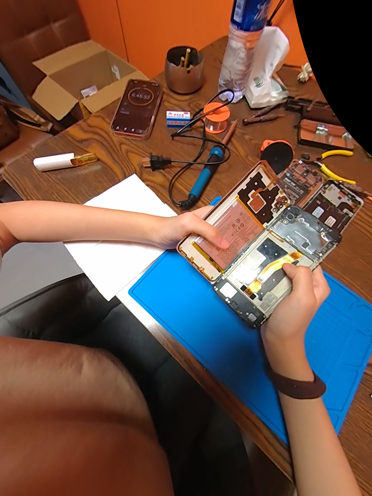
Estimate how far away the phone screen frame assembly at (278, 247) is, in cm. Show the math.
Opposite edges: (317, 219), (232, 309)
True span across the view ~ 15.2 cm
Span in pixels = sqrt((317 - 232)**2 + (309 - 219)**2) = 124 px
Focal length ~ 180 px
Depth = focal length * true span / span in pixels = 180 * 15.2 / 124 = 22.1 cm
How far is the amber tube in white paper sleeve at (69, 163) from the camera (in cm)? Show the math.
Opposite edges: (34, 165), (96, 156)
True span across the view ~ 11.8 cm
Span in pixels = sqrt((96 - 34)**2 + (165 - 156)**2) = 63 px
Depth = focal length * true span / span in pixels = 180 * 11.8 / 63 = 33.7 cm
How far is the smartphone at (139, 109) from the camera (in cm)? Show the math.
Opposite edges: (146, 80), (128, 137)
True span across the view ~ 13.1 cm
Span in pixels = sqrt((146 - 128)**2 + (137 - 80)**2) = 60 px
Depth = focal length * true span / span in pixels = 180 * 13.1 / 60 = 39.3 cm
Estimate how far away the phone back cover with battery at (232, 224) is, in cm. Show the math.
Opposite edges: (277, 177), (193, 266)
True span across the view ~ 15.6 cm
Span in pixels = sqrt((277 - 193)**2 + (266 - 177)**2) = 122 px
Depth = focal length * true span / span in pixels = 180 * 15.6 / 122 = 23.0 cm
